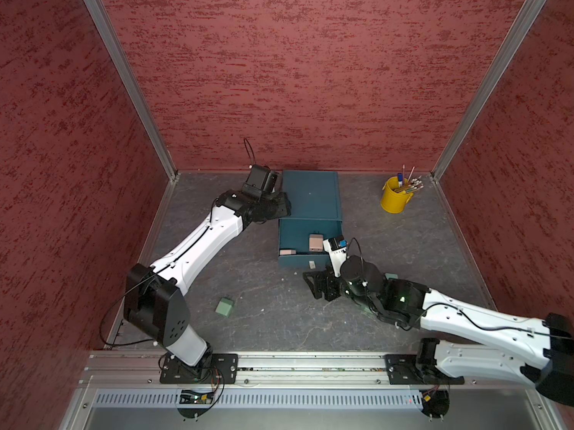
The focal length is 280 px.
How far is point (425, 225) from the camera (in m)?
1.069
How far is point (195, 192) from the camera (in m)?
1.157
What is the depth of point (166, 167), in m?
1.217
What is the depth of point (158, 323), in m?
0.437
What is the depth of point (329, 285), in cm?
64.6
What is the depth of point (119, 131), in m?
0.894
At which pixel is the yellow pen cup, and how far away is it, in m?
(393, 201), 1.059 m
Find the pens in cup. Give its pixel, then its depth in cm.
(410, 184), 97.3 cm
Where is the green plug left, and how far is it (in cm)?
(225, 307), 84.2 cm
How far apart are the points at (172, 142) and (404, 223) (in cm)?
99.3
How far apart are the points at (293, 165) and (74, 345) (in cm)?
93.9
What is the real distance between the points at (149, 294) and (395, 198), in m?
0.861
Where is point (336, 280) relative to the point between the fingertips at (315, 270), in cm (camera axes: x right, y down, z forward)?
4.1, -0.2, -9.8
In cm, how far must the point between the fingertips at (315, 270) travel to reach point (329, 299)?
11.3
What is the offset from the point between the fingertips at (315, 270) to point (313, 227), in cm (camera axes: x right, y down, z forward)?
0.4, -10.2, 11.9
